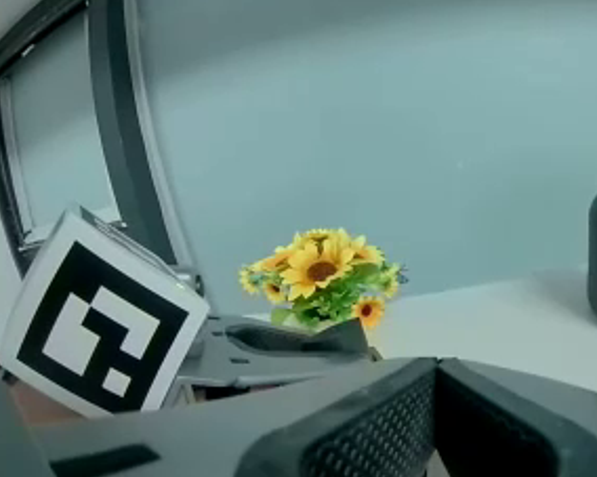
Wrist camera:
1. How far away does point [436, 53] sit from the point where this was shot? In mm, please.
645 mm
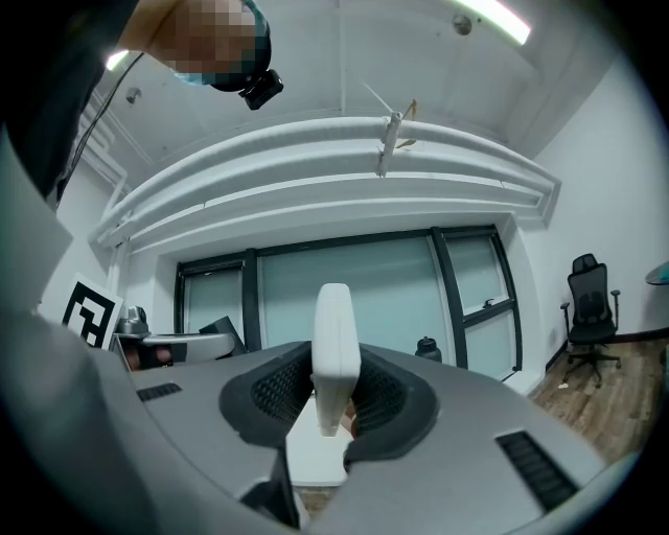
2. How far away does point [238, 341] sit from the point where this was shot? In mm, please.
174 mm
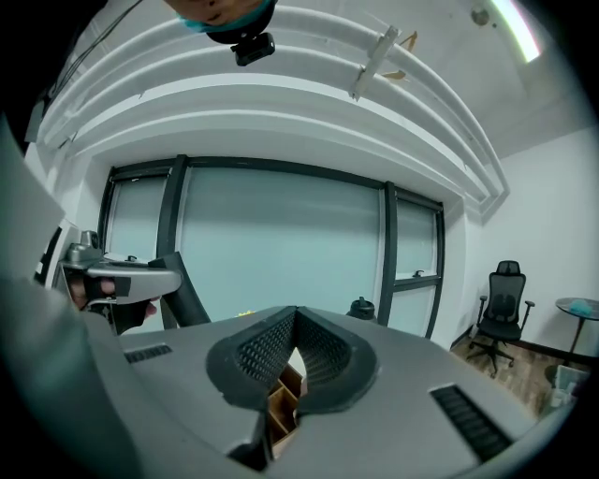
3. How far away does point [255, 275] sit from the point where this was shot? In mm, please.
920 mm
